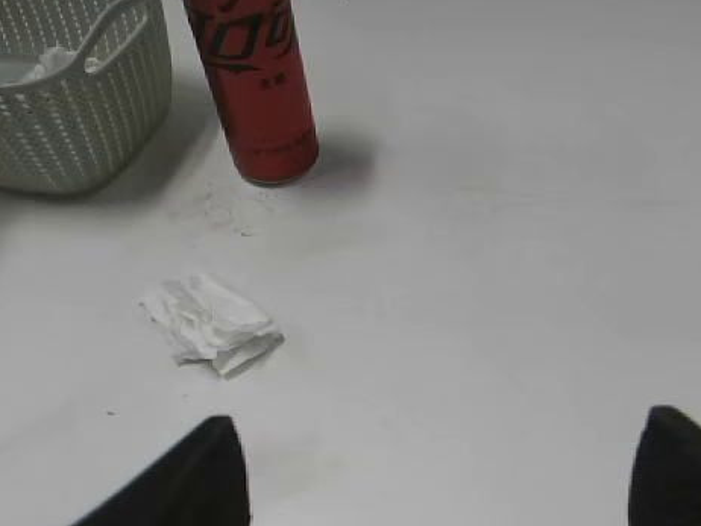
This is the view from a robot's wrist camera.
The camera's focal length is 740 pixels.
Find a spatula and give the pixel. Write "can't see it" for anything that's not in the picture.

can't see it

The ruler located at 595,458 width? [mm] No need to be exact. Write numbers in words. Write "can't see it" for anything that's not in the picture.

can't see it

Is there a small wad in view? Answer yes or no.

yes

